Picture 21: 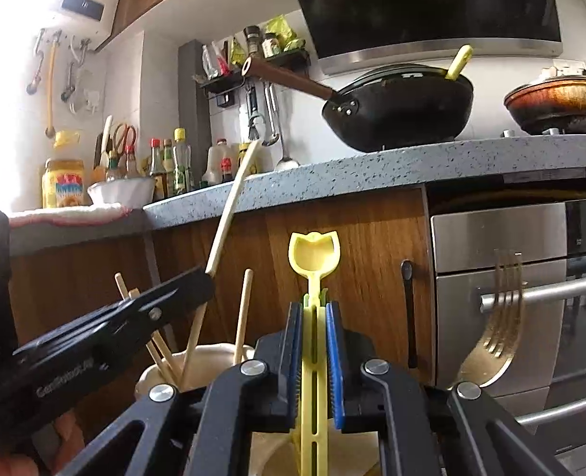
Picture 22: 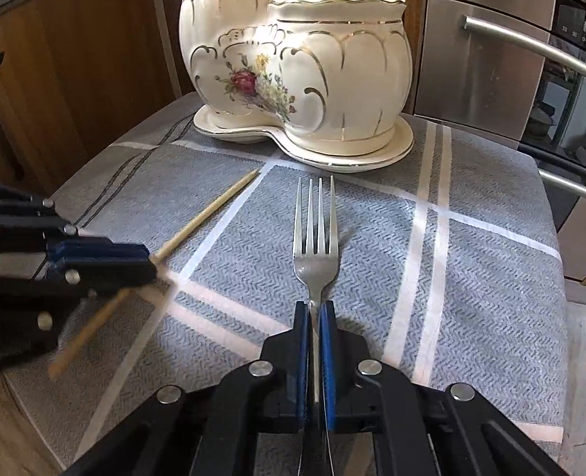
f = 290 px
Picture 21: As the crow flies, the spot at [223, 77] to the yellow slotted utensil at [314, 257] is 0.979m.
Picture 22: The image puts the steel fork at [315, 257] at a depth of 0.149m.
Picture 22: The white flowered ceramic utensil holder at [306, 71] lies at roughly 0.134m from the camera.
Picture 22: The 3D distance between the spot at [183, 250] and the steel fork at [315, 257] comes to 0.077m.
